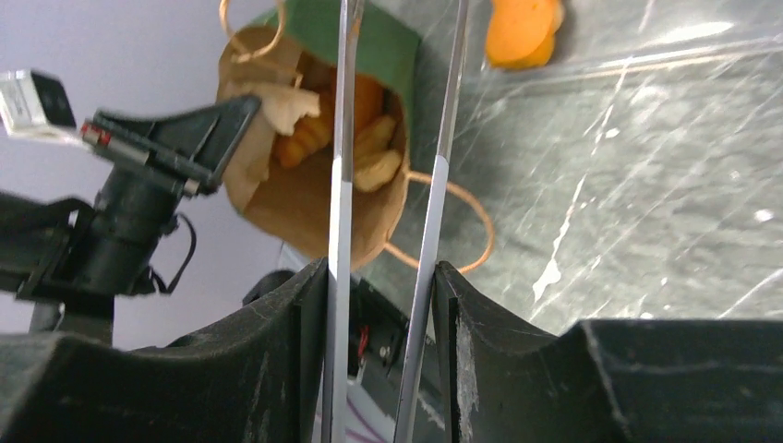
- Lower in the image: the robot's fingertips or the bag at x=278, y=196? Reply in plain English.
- The robot's fingertips are lower in the image.
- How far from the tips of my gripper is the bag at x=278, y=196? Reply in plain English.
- 303 millimetres from the fingertips.
